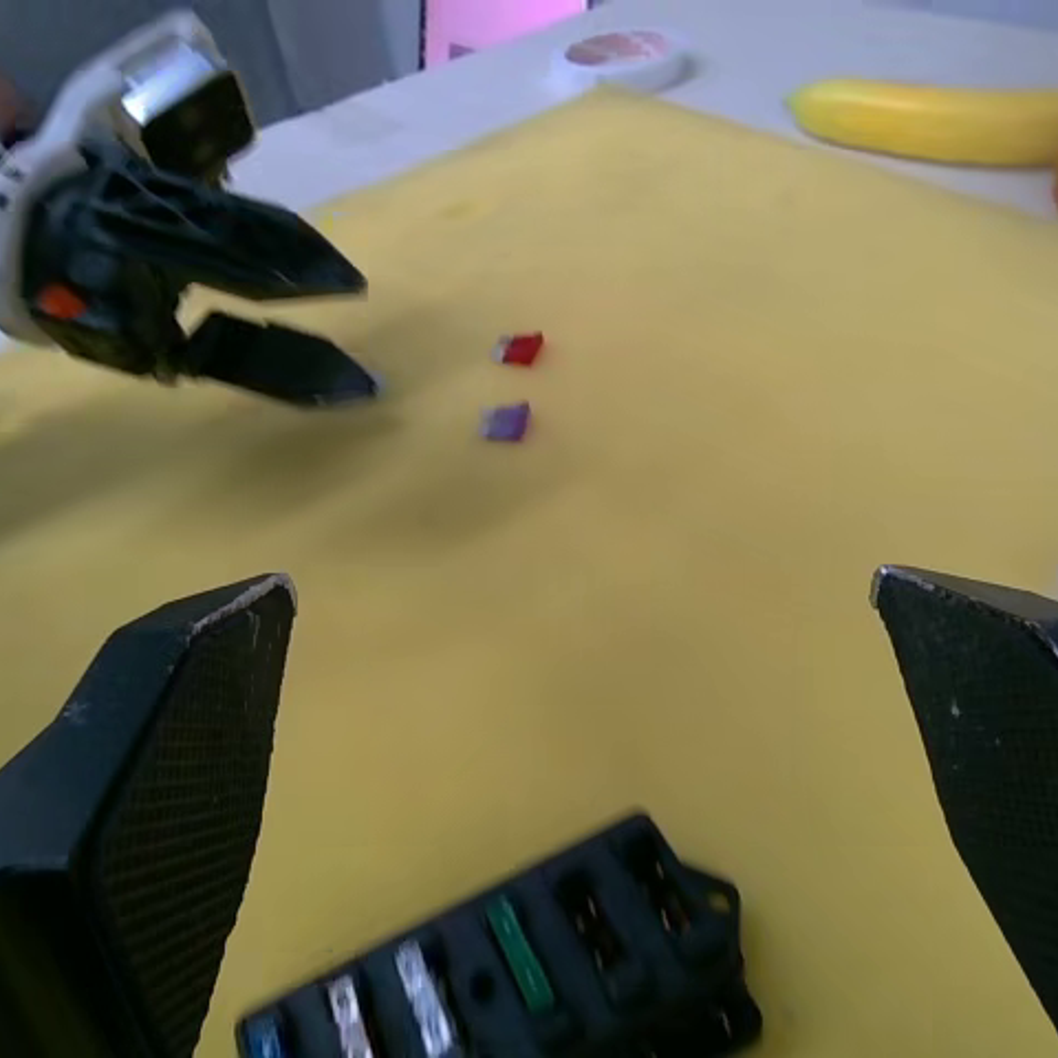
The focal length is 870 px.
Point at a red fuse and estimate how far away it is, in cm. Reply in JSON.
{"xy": [516, 351], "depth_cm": 35.7}
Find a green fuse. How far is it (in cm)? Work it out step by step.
Position in the image: (525, 968)
Edges: (493, 902), (546, 1011)
Apparent size = √((546 - 493)² + (1011 - 902)²) = 121 px
True size ≈ 2.1 cm
Distance from the camera = focal length · true size / apparent size = 870 · 2.1 / 121 = 15.1 cm
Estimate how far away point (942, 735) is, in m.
0.090
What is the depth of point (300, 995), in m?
0.163
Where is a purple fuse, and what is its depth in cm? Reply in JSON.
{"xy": [505, 424], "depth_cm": 32.2}
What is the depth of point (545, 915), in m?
0.165
